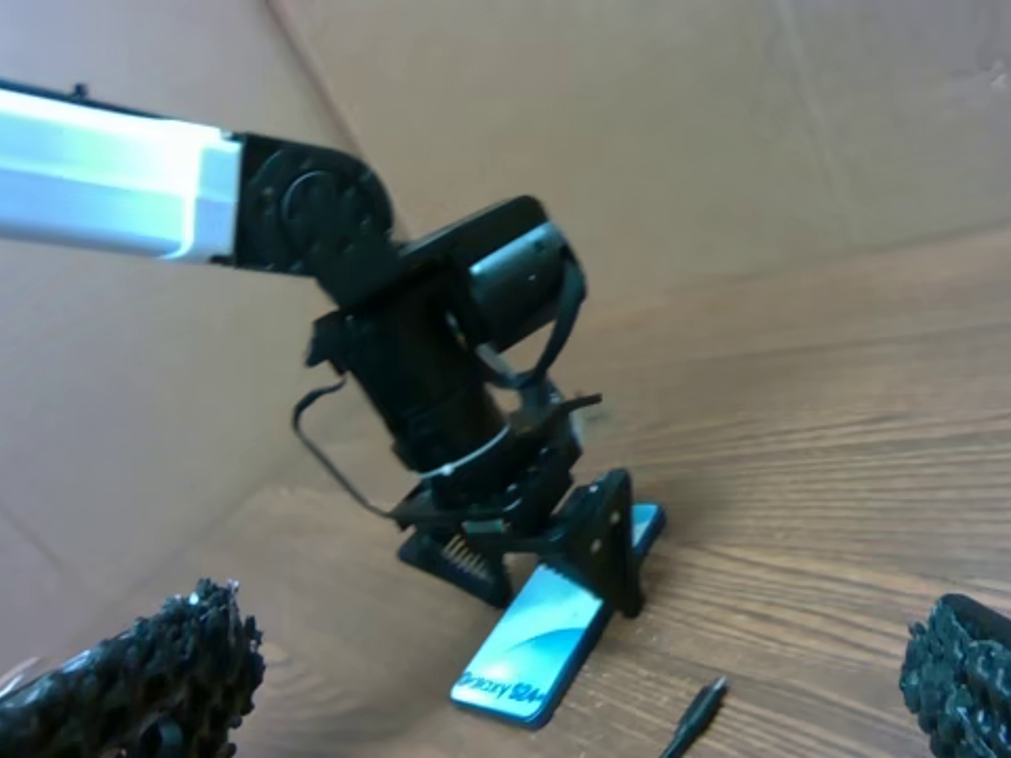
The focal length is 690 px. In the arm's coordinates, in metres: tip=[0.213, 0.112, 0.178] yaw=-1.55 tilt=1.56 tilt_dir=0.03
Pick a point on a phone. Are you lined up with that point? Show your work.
Phone: at (525, 664)
Where the gripper would land if it went straight down: below the picture
Offset right in the picture ~ -0.137 m
Offset up in the picture ~ 0.198 m
Picture right, in the arm's axes = (cos(yaw), sin(yaw)) = (cos(-1.55), sin(-1.55)) = (0.021, -1.000)
Picture up, in the arm's axes = (-sin(yaw), cos(yaw)) = (1.000, 0.021)
Move = offset right * picture right + offset up * picture up = -0.137 * (0.021, -1.000) + 0.198 * (1.000, 0.021) = (0.195, 0.141) m
Goal = tip + move = (0.213, 0.112) + (0.195, 0.141) = (0.408, 0.253) m
Length of the move = sqrt(0.195**2 + 0.141**2) = 0.241 m
Lined up (within 0.02 m)? 0.241 >= 0.02, so no
